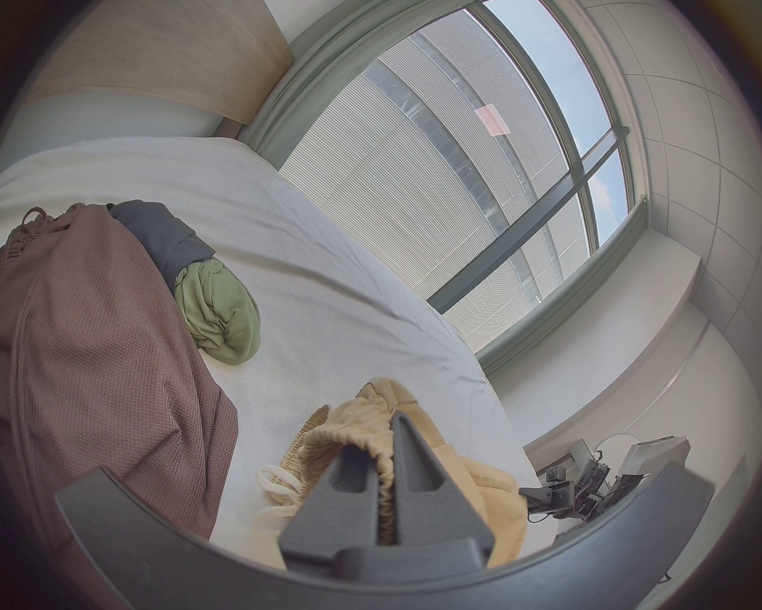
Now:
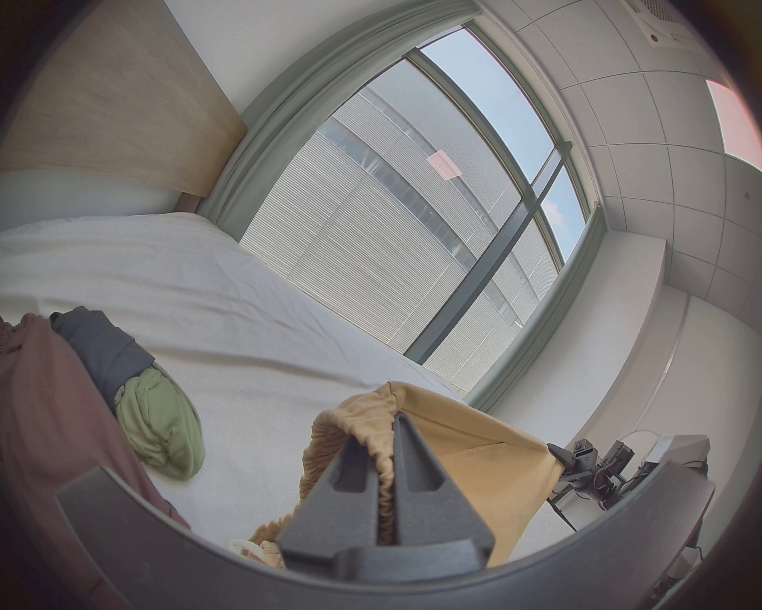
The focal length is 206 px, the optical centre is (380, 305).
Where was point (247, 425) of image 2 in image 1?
[298, 324]
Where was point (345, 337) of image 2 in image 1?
[375, 273]
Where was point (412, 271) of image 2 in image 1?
[446, 222]
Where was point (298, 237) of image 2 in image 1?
[337, 172]
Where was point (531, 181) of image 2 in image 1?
[582, 155]
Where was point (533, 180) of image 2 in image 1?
[584, 155]
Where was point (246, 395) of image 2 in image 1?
[296, 299]
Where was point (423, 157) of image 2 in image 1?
[469, 109]
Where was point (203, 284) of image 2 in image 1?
[250, 200]
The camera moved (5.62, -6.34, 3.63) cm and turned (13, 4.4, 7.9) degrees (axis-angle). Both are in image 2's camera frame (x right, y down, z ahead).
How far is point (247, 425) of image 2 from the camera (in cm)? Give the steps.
Same point in image 1: (298, 324)
Lens distortion: too large to triangulate
Depth ≈ 25.1 cm
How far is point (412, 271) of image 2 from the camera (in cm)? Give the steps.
Same point in image 1: (446, 222)
Lens distortion: small
Corrected for the turn = (446, 222) rotated by (-13, -4.4, -7.9) degrees = (417, 267)
Disparity in x = 417 - 412 = 5 px, too small to triangulate
Depth ≈ 134.4 cm
